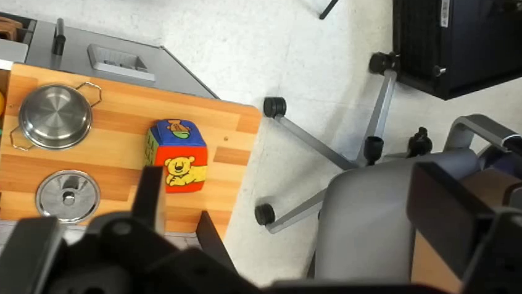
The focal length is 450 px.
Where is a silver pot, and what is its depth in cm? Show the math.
Pixel: (56, 117)
Edge pixels: (55, 84), (56, 149)
Apparent span = √((56 − 55)² + (149 − 84)²) = 65 px
Real span ≈ 9.1 cm
Distance = focal length × real span / apparent span = 450 × 9.1 / 65 = 63.0 cm
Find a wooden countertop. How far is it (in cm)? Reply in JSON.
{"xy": [119, 181], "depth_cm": 73.2}
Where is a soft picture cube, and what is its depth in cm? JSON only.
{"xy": [178, 155], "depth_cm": 62.4}
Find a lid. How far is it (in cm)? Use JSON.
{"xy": [67, 196], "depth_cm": 70.9}
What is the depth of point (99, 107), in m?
0.678
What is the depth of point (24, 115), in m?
0.620
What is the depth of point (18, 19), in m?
1.164
